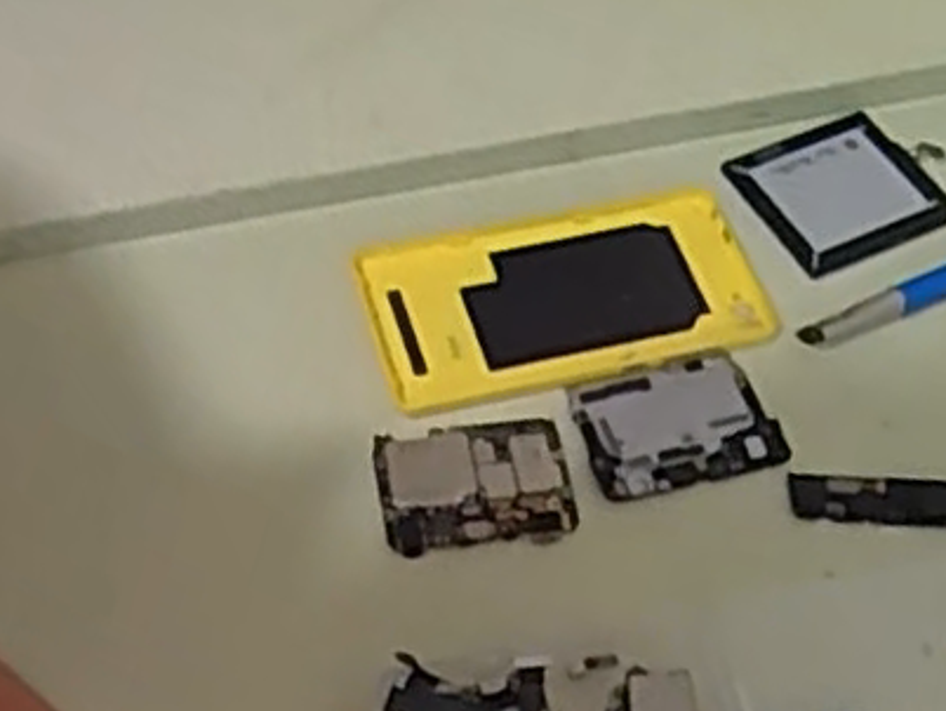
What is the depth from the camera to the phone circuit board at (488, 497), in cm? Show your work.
Opposite edges: (378, 500), (571, 476)
Actual size across the line of sight ≈ 6.4 cm
Size in pixels = √((571 - 378)² + (500 - 476)²) = 194 px
Focal length ≈ 1510 px
Distance = focal length · actual size / size in pixels = 1510 · 6.4 / 194 = 49.8 cm
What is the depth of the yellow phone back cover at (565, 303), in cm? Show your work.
Opposite edges: (373, 341), (752, 266)
Actual size across the line of sight ≈ 14.0 cm
Size in pixels = √((752 - 373)² + (341 - 266)²) = 386 px
Distance = focal length · actual size / size in pixels = 1510 · 14.0 / 386 = 54.8 cm
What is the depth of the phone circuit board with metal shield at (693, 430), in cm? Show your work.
Opposite edges: (590, 470), (777, 420)
Actual size across the line of sight ≈ 6.6 cm
Size in pixels = √((777 - 590)² + (470 - 420)²) = 194 px
Distance = focal length · actual size / size in pixels = 1510 · 6.6 / 194 = 51.4 cm
